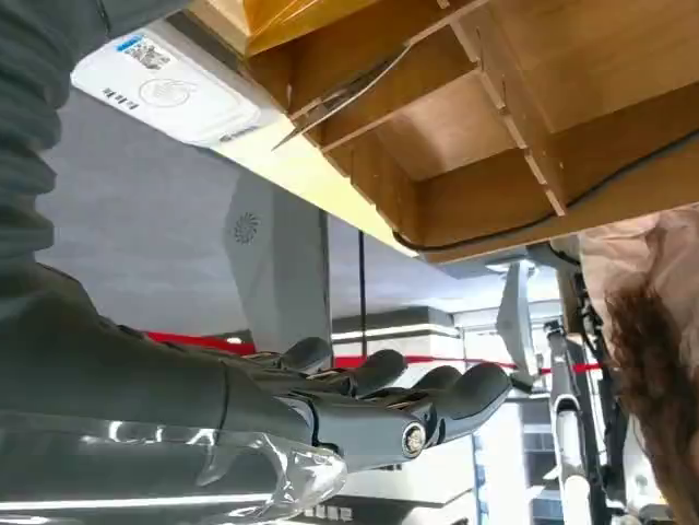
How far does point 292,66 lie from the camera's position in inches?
9.94

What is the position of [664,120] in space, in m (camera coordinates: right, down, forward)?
(0.162, -0.073, 0.234)

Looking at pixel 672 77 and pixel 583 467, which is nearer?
pixel 672 77

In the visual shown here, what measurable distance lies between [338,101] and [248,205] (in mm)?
1154

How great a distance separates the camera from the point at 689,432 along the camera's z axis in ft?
2.422

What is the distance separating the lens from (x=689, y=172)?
22.5 cm

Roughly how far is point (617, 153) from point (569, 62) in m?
0.055

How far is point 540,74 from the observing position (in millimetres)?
245

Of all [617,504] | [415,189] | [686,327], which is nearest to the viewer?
[415,189]

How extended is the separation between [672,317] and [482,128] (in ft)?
2.420

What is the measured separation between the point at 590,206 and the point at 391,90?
124 millimetres

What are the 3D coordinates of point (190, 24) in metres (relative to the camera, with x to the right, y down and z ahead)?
(-0.092, -0.138, 0.277)

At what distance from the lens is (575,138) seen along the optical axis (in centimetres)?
26.4

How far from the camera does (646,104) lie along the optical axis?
243mm

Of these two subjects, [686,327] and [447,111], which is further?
[686,327]

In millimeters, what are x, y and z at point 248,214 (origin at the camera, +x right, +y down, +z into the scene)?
(-281, -133, 1336)

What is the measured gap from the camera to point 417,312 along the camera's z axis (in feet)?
17.954

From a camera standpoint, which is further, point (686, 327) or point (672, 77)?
point (686, 327)

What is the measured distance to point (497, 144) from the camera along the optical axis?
0.950 feet

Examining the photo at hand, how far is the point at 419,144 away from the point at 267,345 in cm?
97.5

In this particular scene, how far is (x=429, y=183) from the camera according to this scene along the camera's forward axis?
1.062ft

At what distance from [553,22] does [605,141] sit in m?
0.072

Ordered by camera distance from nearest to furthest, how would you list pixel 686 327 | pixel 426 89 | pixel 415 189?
pixel 426 89, pixel 415 189, pixel 686 327
